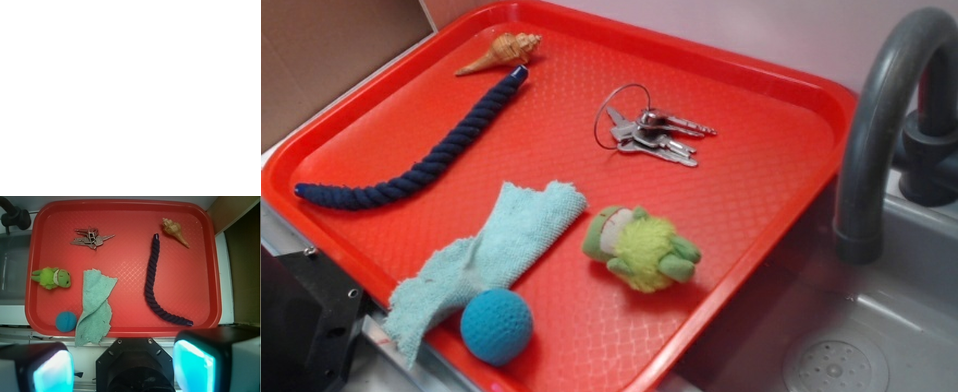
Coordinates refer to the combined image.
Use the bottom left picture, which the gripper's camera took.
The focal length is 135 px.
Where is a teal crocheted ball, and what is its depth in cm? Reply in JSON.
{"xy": [66, 320], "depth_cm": 24.5}
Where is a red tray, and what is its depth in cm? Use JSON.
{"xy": [130, 225], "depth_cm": 28.9}
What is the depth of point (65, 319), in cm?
24.5
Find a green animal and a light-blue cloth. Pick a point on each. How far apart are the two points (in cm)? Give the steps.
Green animal: pixel (51, 277), depth ≈ 25.2 cm
Light-blue cloth: pixel (96, 306), depth ≈ 26.3 cm
Difference in the image plane ≈ 10.2 cm
Depth difference = 26.3 − 25.2 = 1.1 cm
Total distance = √(difference in the image plane² + depth difference²) = √(10.2² + 1.1²) = 10.3 cm
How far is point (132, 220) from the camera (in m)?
0.290
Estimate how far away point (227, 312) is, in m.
0.278
